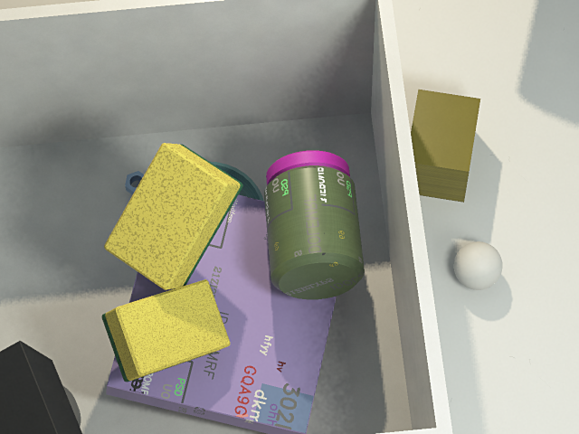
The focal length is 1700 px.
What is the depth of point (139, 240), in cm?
138.5
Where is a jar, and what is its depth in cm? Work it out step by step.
Pixel: (312, 226)
Endpoints: (307, 151), (319, 298)
Apparent size = sqrt((319 - 307)^2 + (298 - 151)^2) = 147 px
Actual size ≈ 12.4 cm
Depth = focal length * actual size / apparent size = 1700 * 12.4 / 147 = 143.4 cm
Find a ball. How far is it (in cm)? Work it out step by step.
Pixel: (478, 266)
Endpoints: (461, 248), (495, 282)
Apparent size = sqrt((495 - 461)^2 + (282 - 248)^2) = 48 px
Actual size ≈ 4.2 cm
Depth = focal length * actual size / apparent size = 1700 * 4.2 / 48 = 148.8 cm
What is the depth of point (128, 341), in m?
1.364
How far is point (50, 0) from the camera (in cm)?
164.9
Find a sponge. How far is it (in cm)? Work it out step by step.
Pixel: (166, 330)
Endpoints: (112, 347), (218, 311)
Apparent size = sqrt((218 - 112)^2 + (347 - 311)^2) = 112 px
Actual size ≈ 9.3 cm
Depth = focal length * actual size / apparent size = 1700 * 9.3 / 112 = 141.2 cm
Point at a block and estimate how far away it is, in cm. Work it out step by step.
Pixel: (443, 143)
Endpoints: (432, 196), (449, 94)
Apparent size = sqrt((449 - 432)^2 + (196 - 94)^2) = 103 px
Actual size ≈ 9.4 cm
Depth = focal length * actual size / apparent size = 1700 * 9.4 / 103 = 155.1 cm
